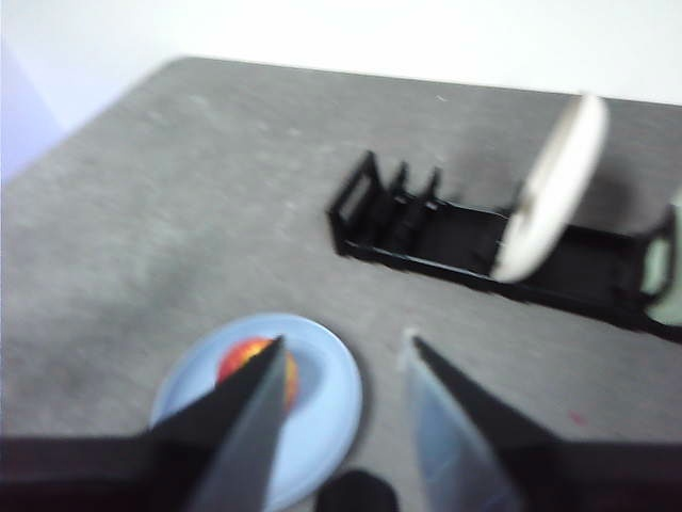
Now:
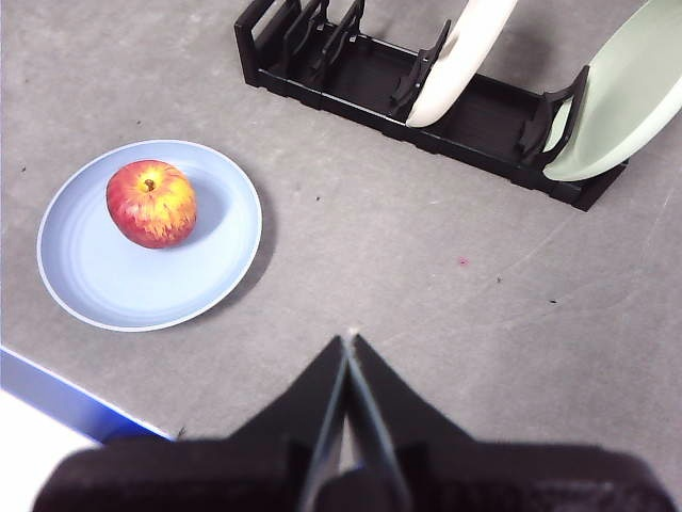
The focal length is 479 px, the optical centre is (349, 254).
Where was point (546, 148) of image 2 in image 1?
[647, 291]
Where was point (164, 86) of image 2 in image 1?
[266, 266]
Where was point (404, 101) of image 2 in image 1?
[488, 256]
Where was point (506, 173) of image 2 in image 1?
[608, 317]
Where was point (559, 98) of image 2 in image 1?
[646, 236]
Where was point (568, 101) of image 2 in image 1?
[656, 239]
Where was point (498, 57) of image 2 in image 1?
[579, 204]
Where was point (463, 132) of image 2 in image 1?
[552, 279]
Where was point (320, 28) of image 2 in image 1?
[402, 201]
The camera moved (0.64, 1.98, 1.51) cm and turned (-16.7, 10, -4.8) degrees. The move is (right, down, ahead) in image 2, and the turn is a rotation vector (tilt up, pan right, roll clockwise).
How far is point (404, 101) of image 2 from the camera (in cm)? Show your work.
In image 1: (488, 256)
Lens distortion: small
With the camera's turn undone = (488, 256) rotated by (16.7, -10, 4.8) degrees = (409, 123)
Disparity in y = 123 - 101 = 22 px
Pixels from centre = 123 - 254 = -131 px
Depth = (focal length * move down - pixels from centre * move ahead) / disparity = (479 * 1.98 - (-131) * 1.51) / 22 = (948.42 - (-197.81)) / 22 = 1146.23 / 22 = 52.1 cm
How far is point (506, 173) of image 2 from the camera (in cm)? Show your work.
In image 1: (608, 317)
Lens distortion: small
With the camera's turn undone = (608, 317) rotated by (16.7, -10, 4.8) degrees = (508, 193)
Disparity in y = 193 - 173 = 20 px
Pixels from centre = 193 - 254 = -61 px
Depth = (focal length * move down - pixels from centre * move ahead) / disparity = (479 * 1.98 - (-61) * 1.51) / 20 = (948.42 - (-92.11)) / 20 = 1040.53 / 20 = 52.0 cm
